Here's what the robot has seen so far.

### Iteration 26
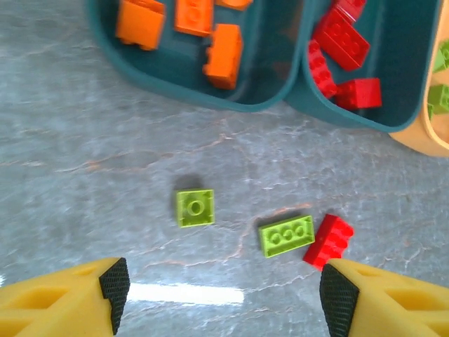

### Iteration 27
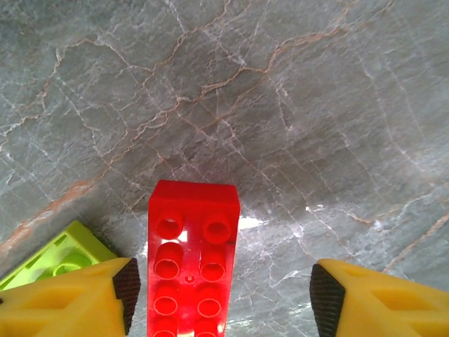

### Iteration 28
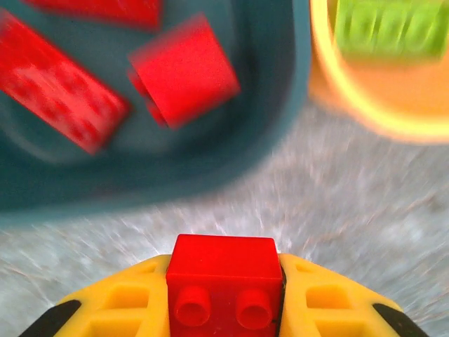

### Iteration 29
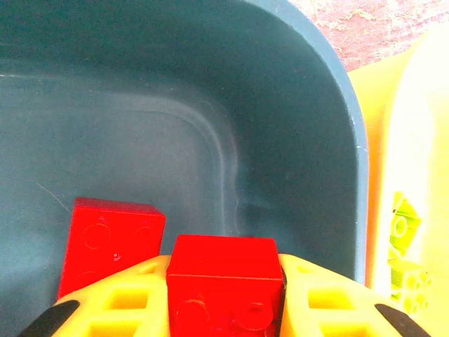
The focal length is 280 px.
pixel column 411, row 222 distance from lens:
18cm
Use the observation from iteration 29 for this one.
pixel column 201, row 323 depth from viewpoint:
7cm
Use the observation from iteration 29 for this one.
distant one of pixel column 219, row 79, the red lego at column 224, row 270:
pixel column 219, row 79
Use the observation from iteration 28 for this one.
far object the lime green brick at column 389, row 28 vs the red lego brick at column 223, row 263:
the lime green brick
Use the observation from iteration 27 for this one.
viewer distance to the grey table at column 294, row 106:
10cm
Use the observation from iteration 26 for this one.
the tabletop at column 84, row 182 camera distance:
23cm
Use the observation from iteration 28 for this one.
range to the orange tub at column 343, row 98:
10cm
